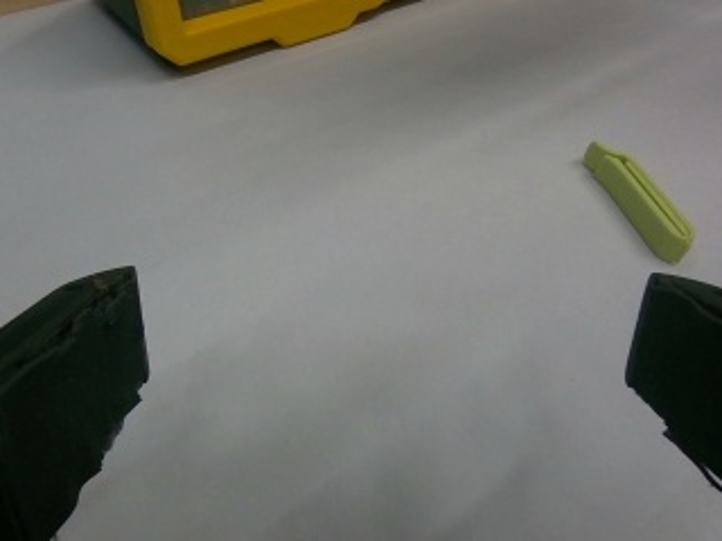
Query: Which is closer to where the photo was taken from, the green clip at <641, 204> or the surface at <50, 454>?
Result: The surface at <50, 454>, it seems.
Query: Compared with the surface at <540, 305>, is the surface at <384, 469> closer to the camera? Answer yes or no.
Result: yes
Query: Distance between the surface at <384, 469> and the green clip at <641, 204> please
Result: 14.9 cm or so.
Query: What's nearer the camera in this picture, the surface at <240, 235> or the surface at <310, 95>?
Result: Closer: the surface at <240, 235>
Query: Compute the norm of the vector from the surface at <50, 454> to the surface at <310, 95>.
Result: Best guess: 22.7 cm.
Query: Please verify whether the lens is less than 4 cm from the surface at <50, 379>. Answer yes or no.
Result: no
